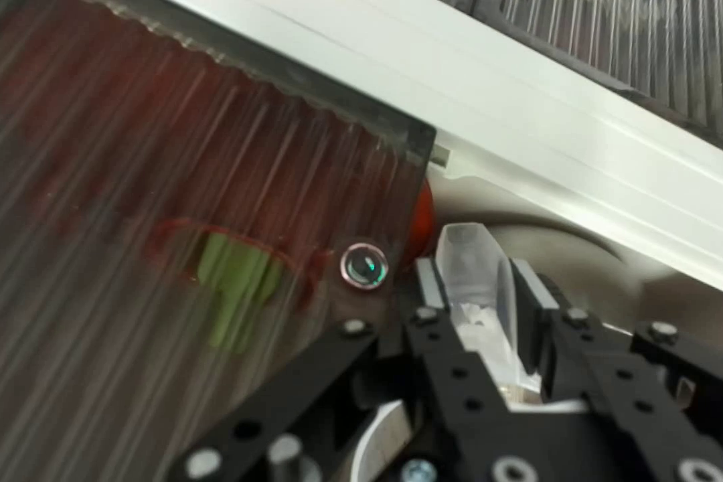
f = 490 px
(1) Let's figure out how wide the round stud @ (363, 266) is.
Solution: 0.6 in
(2) What's the camera's distance to the round stud @ (363, 266)?
Solution: 6.1 in
